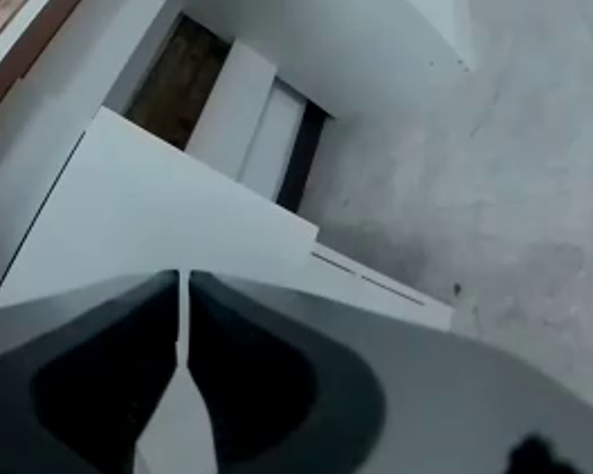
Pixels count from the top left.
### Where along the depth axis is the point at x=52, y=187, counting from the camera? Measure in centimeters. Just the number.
23.8

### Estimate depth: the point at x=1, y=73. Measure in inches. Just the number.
6.3

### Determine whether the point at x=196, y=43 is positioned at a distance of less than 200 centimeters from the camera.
yes

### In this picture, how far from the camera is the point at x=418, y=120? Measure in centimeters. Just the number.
83.9

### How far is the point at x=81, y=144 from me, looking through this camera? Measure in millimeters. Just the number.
247

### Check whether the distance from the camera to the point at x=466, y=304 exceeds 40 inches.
no

